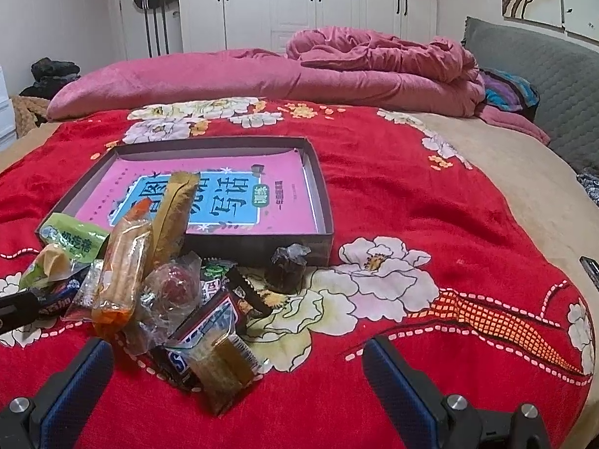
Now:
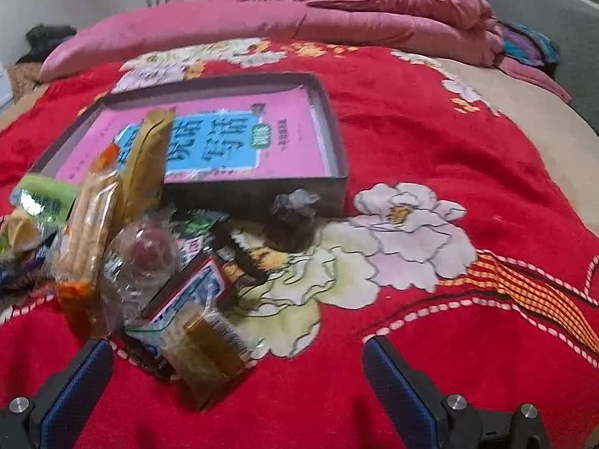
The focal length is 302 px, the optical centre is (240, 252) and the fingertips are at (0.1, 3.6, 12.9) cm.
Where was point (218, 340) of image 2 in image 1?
[237, 355]
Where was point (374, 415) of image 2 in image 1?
[363, 420]
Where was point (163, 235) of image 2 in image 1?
[190, 276]
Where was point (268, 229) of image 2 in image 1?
[268, 275]
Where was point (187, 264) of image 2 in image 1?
[208, 299]
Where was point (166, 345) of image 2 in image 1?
[197, 359]
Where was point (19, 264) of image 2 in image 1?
[50, 292]
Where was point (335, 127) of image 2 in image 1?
[323, 189]
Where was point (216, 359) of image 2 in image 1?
[234, 370]
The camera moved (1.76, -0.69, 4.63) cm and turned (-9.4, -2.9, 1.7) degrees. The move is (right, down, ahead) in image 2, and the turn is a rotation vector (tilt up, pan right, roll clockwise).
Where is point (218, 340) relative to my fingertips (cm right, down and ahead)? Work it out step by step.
Same point in image 1: (237, 355)
Lens distortion: too large to triangulate
Depth by eye ≈ 13.0 cm
Right of the camera = (x − centre x) × depth / focal length = (218 − 240) × 13.0 / 302 = -0.9 cm
Down from the camera = (y − centre y) × depth / focal length = (340 − 252) × 13.0 / 302 = 3.8 cm
Offset = (right, down, depth) − fingertips = (-0.9, 3.8, 13.0) − (0.1, 3.6, 12.9) = (-1.0, 0.2, 0.1) cm
Is that point where the fingertips would close? yes
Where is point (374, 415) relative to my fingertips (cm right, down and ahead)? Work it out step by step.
Same point in image 1: (363, 420)
Lens distortion: large, but it mostly cancels out here
With the camera's turn undone = (363, 420) rotated by (9.4, 2.9, -1.7) degrees = (376, 359)
Shift in y = 359 − 415 = -56 px
Pixels from centre = 359 − 252 = 107 px
Depth = (focal length × move down − pixels from centre × move ahead) / shift = (302 × (-0.69) − 107 × 4.63) / (-56) = (-208.38 − 495.41) / (-56) = -703.79 / (-56) = 12.6 cm
Right of the camera ≈ 6.8 cm
Down from the camera ≈ 8.3 cm
Offset = (right, down, depth) − fingertips = (6.8, 8.3, 12.6) − (0.1, 3.6, 12.9) = (6.7, 4.7, -0.3) cm
Is that point where the fingertips would close? no
